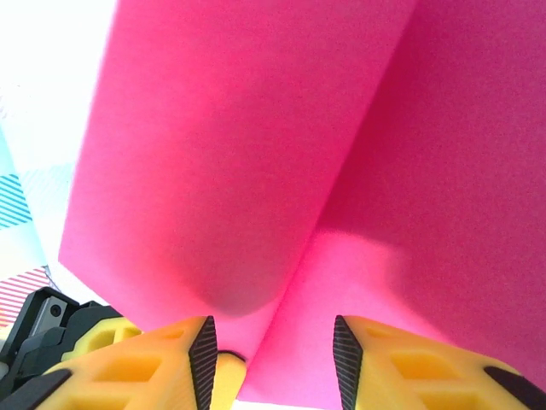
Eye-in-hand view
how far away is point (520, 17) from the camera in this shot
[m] 0.063
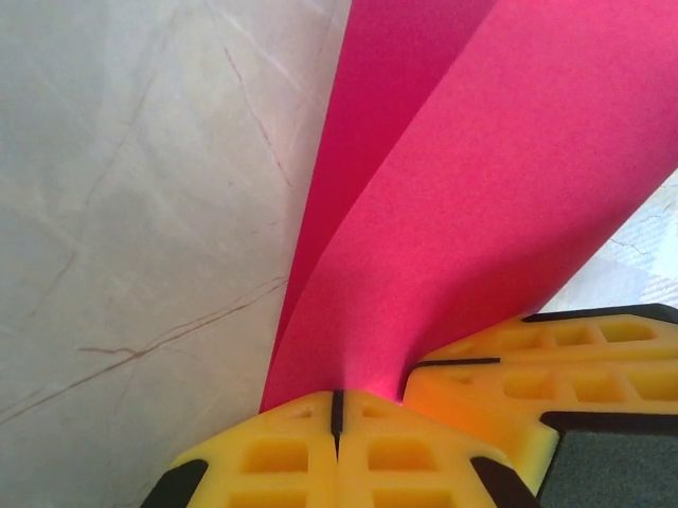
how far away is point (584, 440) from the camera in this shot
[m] 0.071
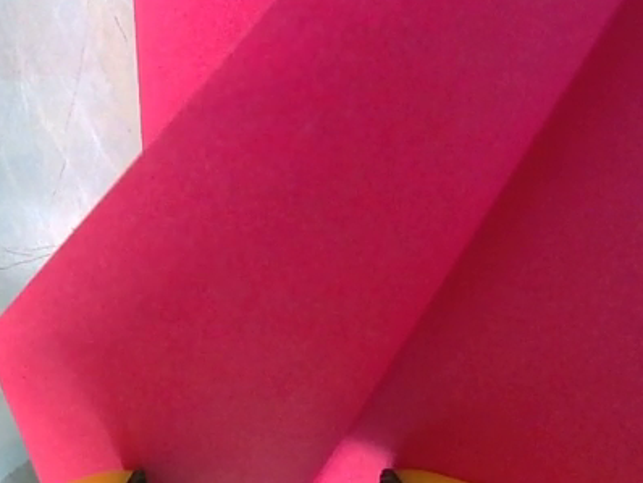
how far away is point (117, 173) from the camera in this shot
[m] 0.110
